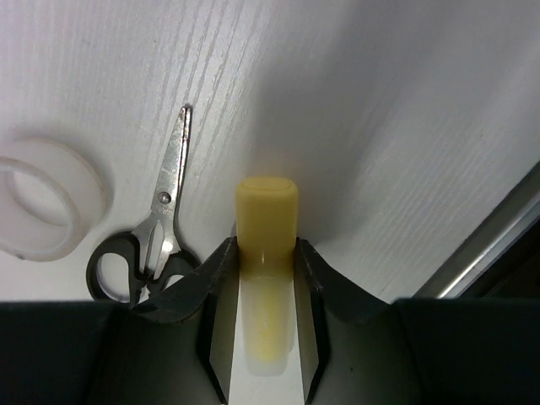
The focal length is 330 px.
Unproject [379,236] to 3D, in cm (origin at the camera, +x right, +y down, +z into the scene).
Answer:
(4.8, 1.5, 14.2)

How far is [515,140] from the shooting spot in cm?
11.6

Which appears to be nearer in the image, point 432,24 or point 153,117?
point 432,24

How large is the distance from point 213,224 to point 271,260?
0.106 ft

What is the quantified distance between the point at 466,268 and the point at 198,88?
137 millimetres

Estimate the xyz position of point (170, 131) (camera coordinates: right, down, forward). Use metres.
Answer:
(-0.036, -0.026, 0.125)

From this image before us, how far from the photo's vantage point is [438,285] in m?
0.154

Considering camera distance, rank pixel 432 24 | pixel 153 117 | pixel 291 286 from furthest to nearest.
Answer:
pixel 291 286
pixel 153 117
pixel 432 24

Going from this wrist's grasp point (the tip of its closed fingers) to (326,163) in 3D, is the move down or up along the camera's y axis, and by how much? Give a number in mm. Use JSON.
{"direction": "up", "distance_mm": 35}

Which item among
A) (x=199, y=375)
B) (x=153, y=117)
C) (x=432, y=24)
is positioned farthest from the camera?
(x=153, y=117)

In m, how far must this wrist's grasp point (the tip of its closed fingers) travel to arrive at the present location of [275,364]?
0.066

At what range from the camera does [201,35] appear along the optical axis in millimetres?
107

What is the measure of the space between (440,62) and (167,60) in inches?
3.54

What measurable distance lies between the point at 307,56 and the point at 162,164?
69 mm

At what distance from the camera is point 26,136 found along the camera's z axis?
0.430ft

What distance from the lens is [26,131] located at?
13.0cm

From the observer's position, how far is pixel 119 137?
0.128m

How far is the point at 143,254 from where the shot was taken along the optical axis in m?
0.156

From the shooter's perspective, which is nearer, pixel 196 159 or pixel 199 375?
pixel 199 375

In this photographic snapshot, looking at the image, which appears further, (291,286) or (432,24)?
(291,286)

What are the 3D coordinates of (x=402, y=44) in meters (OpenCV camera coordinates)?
(0.043, -0.049, 0.104)

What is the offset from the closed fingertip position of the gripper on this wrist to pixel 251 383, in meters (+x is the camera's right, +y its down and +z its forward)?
(-0.010, 0.093, 0.057)

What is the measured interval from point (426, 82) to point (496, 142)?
0.035 metres

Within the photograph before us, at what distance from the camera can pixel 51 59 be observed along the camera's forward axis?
4.53 inches

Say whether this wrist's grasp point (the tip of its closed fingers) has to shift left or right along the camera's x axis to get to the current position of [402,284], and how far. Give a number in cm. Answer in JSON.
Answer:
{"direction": "right", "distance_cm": 6.3}

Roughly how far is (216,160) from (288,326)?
8.4 cm

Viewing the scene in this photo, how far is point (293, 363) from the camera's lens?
0.631 ft
